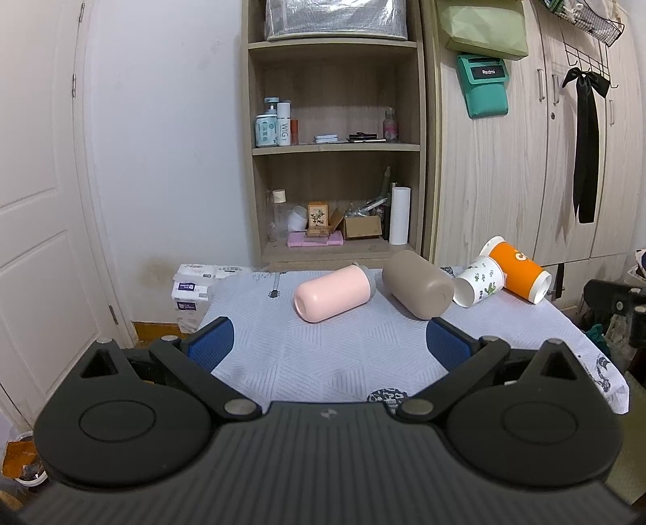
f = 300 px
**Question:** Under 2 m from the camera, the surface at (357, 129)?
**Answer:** yes

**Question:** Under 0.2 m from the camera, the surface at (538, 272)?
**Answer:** no

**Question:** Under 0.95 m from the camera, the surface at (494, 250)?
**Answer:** yes

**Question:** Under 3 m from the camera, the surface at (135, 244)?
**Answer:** yes

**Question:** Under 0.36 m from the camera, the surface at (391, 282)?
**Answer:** no

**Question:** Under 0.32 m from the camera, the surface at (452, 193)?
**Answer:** no

